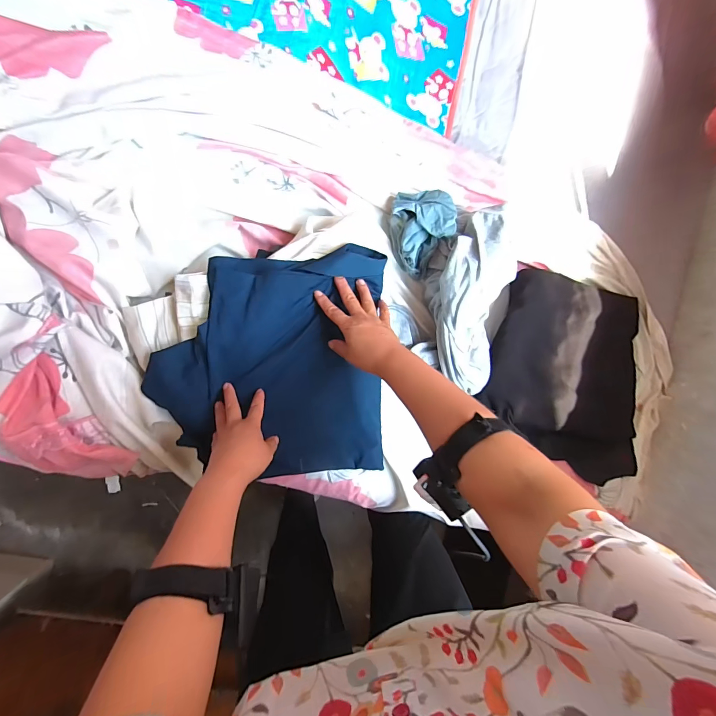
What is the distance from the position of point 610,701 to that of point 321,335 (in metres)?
0.441

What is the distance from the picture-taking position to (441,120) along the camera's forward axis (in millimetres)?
626

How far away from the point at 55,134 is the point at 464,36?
68.6 centimetres

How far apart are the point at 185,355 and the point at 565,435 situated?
704mm

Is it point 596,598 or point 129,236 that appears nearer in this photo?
point 596,598

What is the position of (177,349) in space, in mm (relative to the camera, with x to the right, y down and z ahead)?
(-262, -12, 502)

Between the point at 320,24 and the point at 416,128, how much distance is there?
0.229m

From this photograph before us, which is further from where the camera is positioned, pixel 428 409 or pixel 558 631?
pixel 428 409

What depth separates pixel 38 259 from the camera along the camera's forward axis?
0.471m

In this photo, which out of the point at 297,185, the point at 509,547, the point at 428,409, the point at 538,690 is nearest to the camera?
the point at 538,690

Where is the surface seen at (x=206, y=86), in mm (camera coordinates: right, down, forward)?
(-237, -425, 542)

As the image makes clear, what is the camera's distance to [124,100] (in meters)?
0.516

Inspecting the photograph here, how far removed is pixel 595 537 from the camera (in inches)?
9.11

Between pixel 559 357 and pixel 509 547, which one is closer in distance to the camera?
pixel 509 547

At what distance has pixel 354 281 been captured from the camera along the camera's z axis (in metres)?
0.531

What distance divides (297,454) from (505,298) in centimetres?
47.6

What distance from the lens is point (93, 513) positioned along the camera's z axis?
3.401ft

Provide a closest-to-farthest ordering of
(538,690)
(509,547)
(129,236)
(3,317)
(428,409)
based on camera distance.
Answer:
(538,690) < (509,547) < (428,409) < (3,317) < (129,236)

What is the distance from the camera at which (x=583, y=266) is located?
69.4 cm

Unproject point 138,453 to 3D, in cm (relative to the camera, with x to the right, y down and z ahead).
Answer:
(-35.4, 15.4, 55.9)

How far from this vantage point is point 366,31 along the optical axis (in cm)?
59.5

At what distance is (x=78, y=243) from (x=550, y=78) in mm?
847

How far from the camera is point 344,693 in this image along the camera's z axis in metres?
0.267
